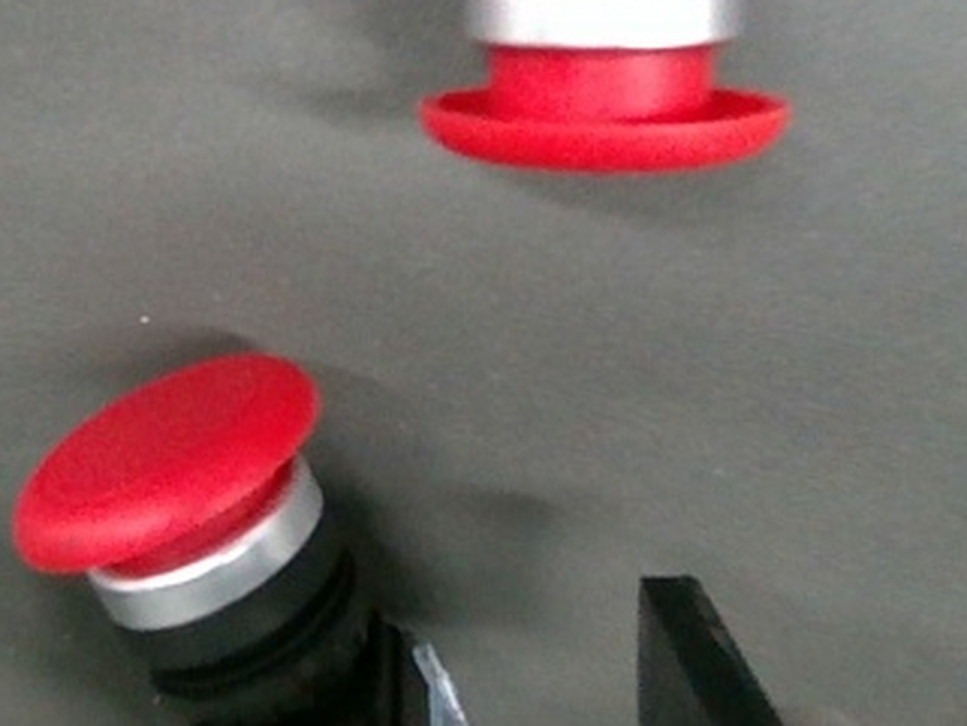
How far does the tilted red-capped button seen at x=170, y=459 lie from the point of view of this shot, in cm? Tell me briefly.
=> The tilted red-capped button seen at x=170, y=459 lies at roughly 13 centimeters from the camera.
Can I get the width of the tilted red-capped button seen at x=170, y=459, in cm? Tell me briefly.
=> The true width of the tilted red-capped button seen at x=170, y=459 is 4 centimeters.
